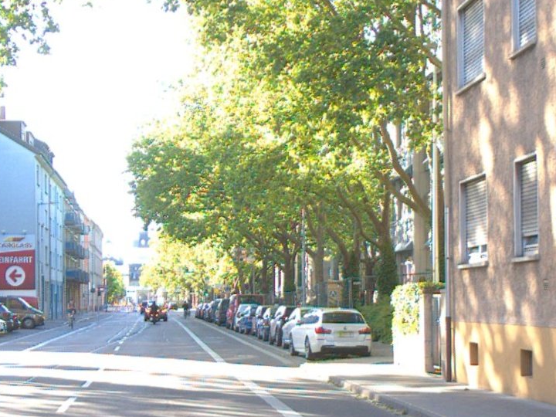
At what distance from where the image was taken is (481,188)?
2170 centimetres

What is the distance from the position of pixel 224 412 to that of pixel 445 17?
9.69m

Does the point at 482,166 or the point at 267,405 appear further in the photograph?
the point at 482,166

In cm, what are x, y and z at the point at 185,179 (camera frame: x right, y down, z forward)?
(-528, -158, 7145)

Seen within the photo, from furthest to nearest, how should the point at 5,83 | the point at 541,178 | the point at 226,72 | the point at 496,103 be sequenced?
1. the point at 226,72
2. the point at 5,83
3. the point at 496,103
4. the point at 541,178

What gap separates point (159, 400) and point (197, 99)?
43711mm

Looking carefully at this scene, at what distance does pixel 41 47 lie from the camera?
132 ft

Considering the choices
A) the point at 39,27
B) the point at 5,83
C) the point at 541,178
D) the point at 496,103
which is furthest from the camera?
the point at 5,83

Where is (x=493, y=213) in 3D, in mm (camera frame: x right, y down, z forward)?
(3517, 89, 20590)

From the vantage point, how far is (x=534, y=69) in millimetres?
18419

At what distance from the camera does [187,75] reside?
2427 inches

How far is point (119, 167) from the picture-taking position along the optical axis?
70907 millimetres

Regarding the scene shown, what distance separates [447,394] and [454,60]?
707cm

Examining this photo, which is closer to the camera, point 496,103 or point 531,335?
point 531,335

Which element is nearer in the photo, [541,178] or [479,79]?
[541,178]

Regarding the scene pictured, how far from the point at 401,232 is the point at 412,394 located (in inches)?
1931

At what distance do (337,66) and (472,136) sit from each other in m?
6.68

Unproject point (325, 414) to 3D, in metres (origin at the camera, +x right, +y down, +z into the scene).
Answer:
(0.64, 2.65, 16.74)

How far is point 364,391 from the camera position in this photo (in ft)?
70.6

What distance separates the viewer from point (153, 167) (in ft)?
237

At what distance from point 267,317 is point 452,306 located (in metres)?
30.0

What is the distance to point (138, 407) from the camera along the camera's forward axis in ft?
57.6

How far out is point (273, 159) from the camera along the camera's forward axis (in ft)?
171
